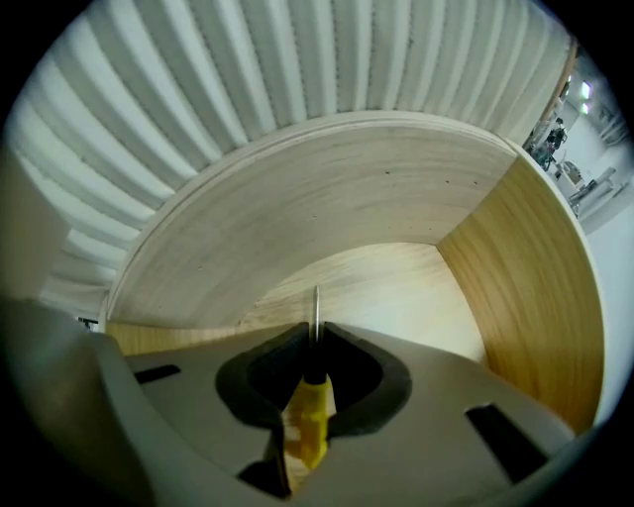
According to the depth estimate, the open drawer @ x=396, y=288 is 10.8 cm from the camera.
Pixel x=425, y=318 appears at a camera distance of 9.5 cm.
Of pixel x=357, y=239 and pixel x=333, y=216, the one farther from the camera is pixel x=357, y=239.
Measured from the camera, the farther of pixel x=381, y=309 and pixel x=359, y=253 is pixel x=359, y=253.
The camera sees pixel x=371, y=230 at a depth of 10.4 cm.
